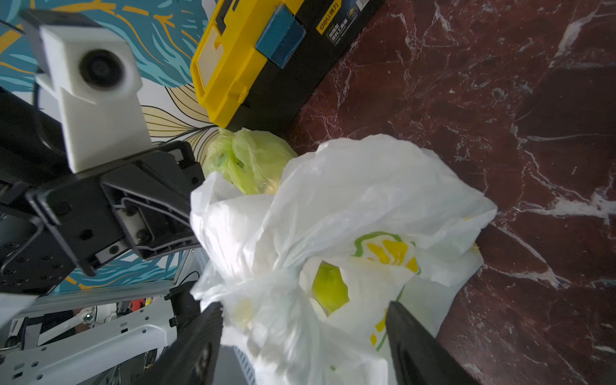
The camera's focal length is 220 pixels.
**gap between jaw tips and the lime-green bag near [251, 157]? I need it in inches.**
Distance is 11.6 inches.

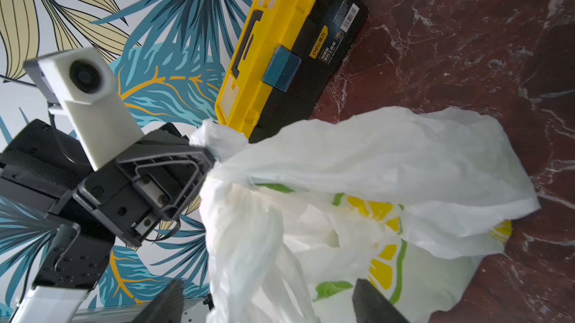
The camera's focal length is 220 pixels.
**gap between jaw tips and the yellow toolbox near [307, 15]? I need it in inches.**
Distance is 16.2 inches.

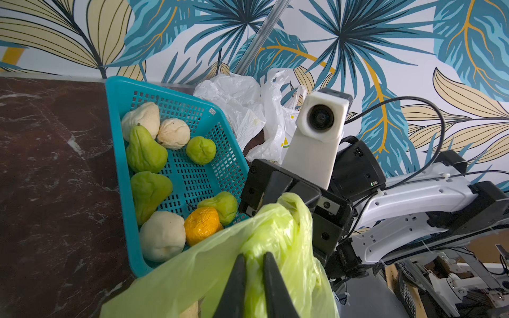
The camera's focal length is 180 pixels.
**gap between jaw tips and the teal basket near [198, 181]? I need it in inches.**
Distance is 15.2 inches.

